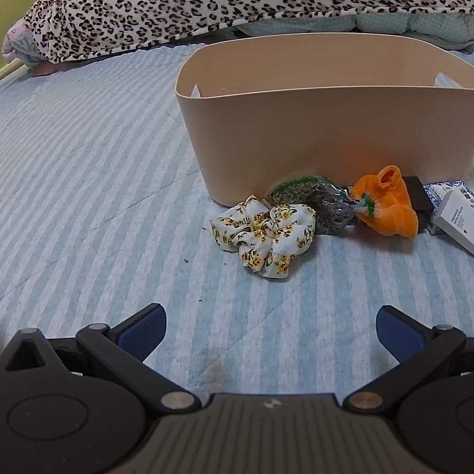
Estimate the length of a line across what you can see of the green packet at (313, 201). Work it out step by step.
True size: about 6.0 cm
Edges: (285, 181), (348, 225)
Apparent size = sqrt((348 - 285)^2 + (225 - 181)^2) = 77 px
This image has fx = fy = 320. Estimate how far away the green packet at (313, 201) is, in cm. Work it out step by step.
Depth = focal length * true size / apparent size = 320 * 6.0 / 77 = 24.9 cm
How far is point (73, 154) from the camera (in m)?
0.367
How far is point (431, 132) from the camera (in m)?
0.236
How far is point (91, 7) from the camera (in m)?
0.584
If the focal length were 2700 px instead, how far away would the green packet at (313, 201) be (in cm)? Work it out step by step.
Depth = focal length * true size / apparent size = 2700 * 6.0 / 77 = 210.4 cm
